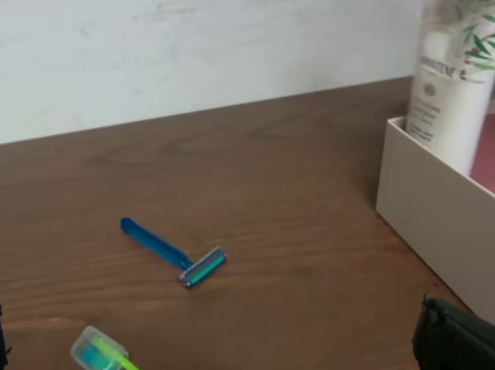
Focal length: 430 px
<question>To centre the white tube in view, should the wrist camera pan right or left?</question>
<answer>Right</answer>
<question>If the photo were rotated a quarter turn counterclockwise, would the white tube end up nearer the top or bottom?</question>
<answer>Top</answer>
